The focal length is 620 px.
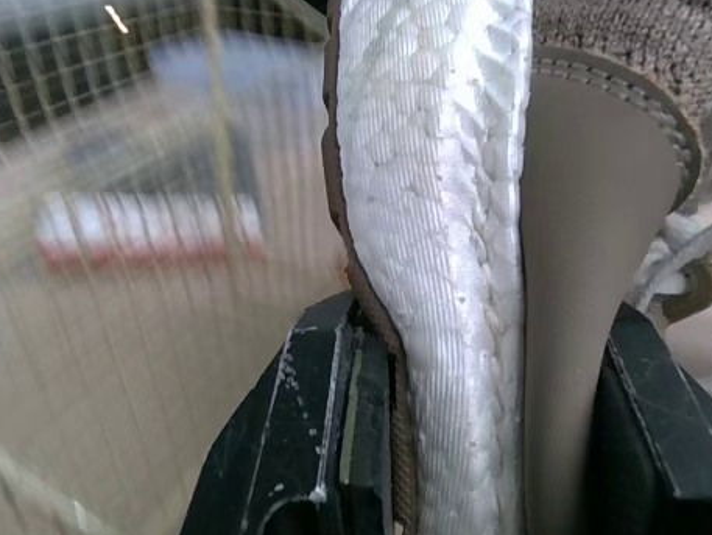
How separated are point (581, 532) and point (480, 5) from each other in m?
0.058

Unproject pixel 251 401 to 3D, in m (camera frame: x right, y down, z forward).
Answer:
(-0.011, 0.014, 0.065)

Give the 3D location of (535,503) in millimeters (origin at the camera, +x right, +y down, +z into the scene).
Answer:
(19, 25, 64)

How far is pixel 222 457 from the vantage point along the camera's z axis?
0.207ft

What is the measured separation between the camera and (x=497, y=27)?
6.7 cm

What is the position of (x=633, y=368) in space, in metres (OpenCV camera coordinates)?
(0.029, 0.011, 0.062)

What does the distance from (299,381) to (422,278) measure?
17 mm

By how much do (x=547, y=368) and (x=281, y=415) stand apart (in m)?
0.028

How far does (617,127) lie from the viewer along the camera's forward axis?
7.1cm

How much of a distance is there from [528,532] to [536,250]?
1.21 inches

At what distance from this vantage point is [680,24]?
76 millimetres

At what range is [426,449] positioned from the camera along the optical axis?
68 millimetres

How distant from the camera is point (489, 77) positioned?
2.62 inches

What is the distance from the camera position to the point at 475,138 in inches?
2.60

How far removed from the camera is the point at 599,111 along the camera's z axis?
0.072m

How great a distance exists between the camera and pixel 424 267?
0.067m
